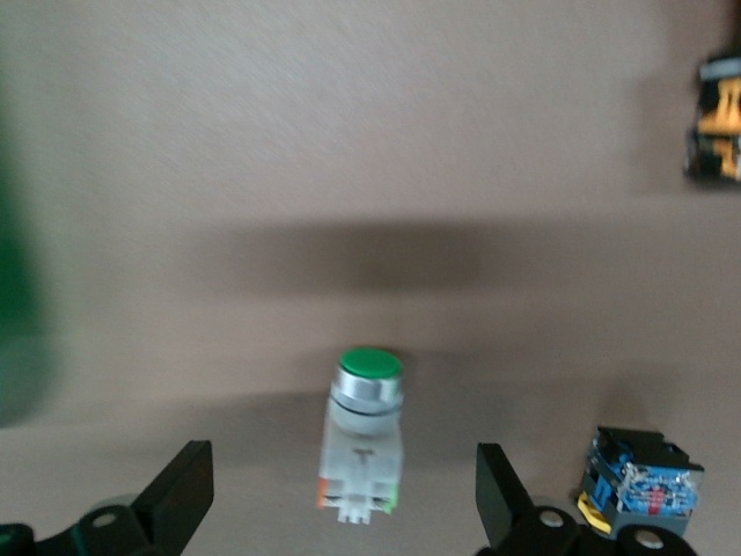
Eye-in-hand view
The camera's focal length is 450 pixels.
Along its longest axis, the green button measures 7cm.
